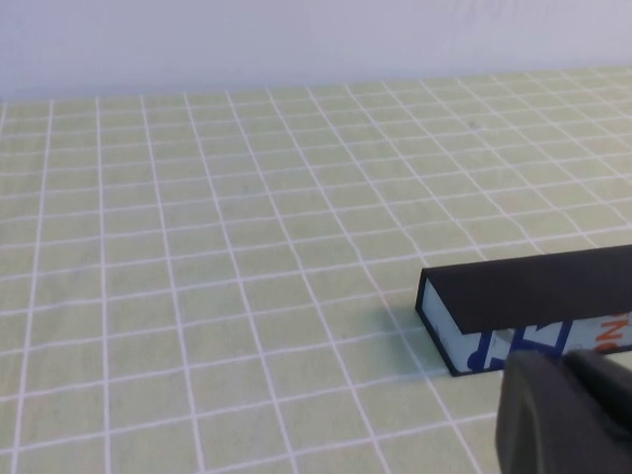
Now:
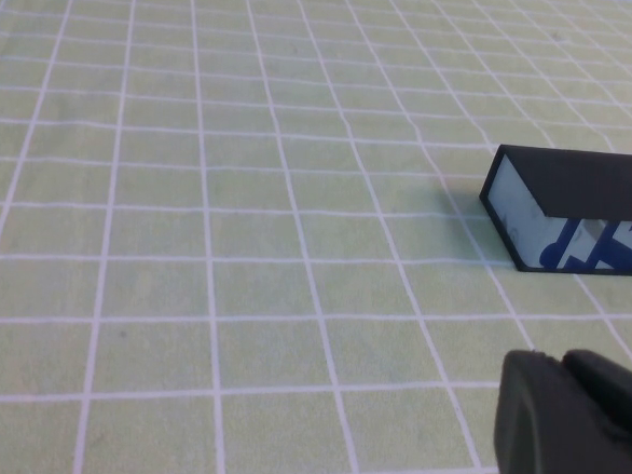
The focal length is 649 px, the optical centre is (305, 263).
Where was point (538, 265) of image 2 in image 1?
[467, 369]
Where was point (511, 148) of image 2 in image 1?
[432, 271]
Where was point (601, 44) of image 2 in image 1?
[514, 125]
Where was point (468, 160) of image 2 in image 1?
[403, 272]
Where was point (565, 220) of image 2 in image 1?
[480, 334]
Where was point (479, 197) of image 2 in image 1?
[415, 308]
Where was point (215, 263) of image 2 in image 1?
[199, 419]
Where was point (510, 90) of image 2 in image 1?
[436, 191]
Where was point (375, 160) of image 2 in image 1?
[324, 288]
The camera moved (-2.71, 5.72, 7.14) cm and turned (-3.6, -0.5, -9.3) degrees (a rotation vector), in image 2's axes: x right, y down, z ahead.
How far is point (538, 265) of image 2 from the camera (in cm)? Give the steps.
Match in image 1: (467, 369)
Lens distortion: small
Without the rotation = (467, 369) rotated by (3.6, 0.5, 9.3) degrees = (456, 353)
Shift in y = 353 - 265 = 88 px
Pixels from centre = 353 - 263 = 90 px
Depth = (focal length * move down - pixels from centre * move ahead) / shift = (649 * 5.72 - 90 * 7.14) / 88 = (3712.28 - 642.6) / 88 = 3069.68 / 88 = 34.9 cm
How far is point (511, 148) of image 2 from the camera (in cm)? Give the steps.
Match in image 1: (432, 271)
Lens distortion: small
Without the rotation = (432, 271) rotated by (3.6, 0.5, 9.3) degrees = (438, 251)
Shift in y = 251 - 148 = 103 px
Pixels from centre = 251 - 263 = -12 px
Depth = (focal length * move down - pixels from centre * move ahead) / shift = (649 * 5.72 - (-12) * 7.14) / 103 = (3712.28 - (-85.68)) / 103 = 3797.96 / 103 = 36.9 cm
